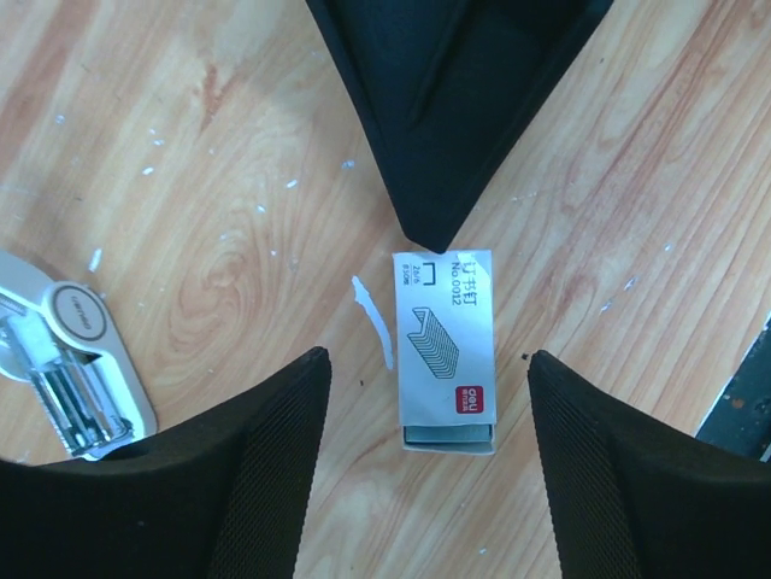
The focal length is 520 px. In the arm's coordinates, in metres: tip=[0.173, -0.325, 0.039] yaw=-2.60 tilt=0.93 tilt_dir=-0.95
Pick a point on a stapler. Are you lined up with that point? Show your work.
Stapler: at (40, 322)
Where the gripper would land if lowered vertically: (433, 356)
Gap right in the picture ≈ -0.128 m
Gap up in the picture ≈ 0.008 m
Picture right, in the arm's axes = (cos(yaw), sin(yaw)) = (cos(-2.60), sin(-2.60)) = (-0.857, -0.516)
Picture up, in the arm's axes = (-sin(yaw), cos(yaw)) = (0.516, -0.857)
Move = gap right · picture right + gap up · picture up = -0.128 · (-0.857, -0.516) + 0.008 · (0.516, -0.857) = (0.114, 0.059) m
Goal = tip + move = (0.173, -0.325) + (0.114, 0.059) = (0.287, -0.266) m
Length of the move = √(0.114² + 0.059²) = 0.128 m
Lined up (within 0.02 m)? 0.128 ≥ 0.02, so no
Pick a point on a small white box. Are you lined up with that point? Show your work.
Small white box: at (445, 282)
Where the gripper would land if lowered vertically: (433, 356)
Gap right in the picture ≈ 0.003 m
Gap up in the picture ≈ 0.023 m
Picture right, in the arm's axes = (cos(yaw), sin(yaw)) = (cos(-2.60), sin(-2.60)) = (-0.857, -0.516)
Picture up, in the arm's axes = (-sin(yaw), cos(yaw)) = (0.516, -0.857)
Move = gap right · picture right + gap up · picture up = 0.003 · (-0.857, -0.516) + 0.023 · (0.516, -0.857) = (0.009, -0.021) m
Goal = tip + move = (0.173, -0.325) + (0.009, -0.021) = (0.182, -0.346) m
Length of the move = √(0.009² + (-0.021)²) = 0.023 m
Lined up (within 0.02 m)? 0.023 ≥ 0.02, so no
